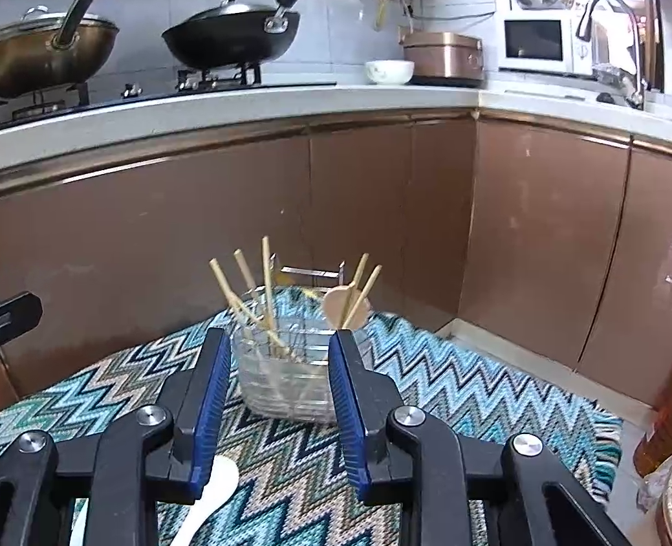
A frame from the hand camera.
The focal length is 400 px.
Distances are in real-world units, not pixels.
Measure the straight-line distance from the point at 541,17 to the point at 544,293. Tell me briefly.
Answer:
roughly 100.8 centimetres
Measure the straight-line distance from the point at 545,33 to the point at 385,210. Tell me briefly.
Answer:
roughly 105.4 centimetres
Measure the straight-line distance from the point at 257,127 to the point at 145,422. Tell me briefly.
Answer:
roughly 56.2 centimetres
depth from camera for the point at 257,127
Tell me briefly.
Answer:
The camera is 56.9 centimetres from the point at 257,127.
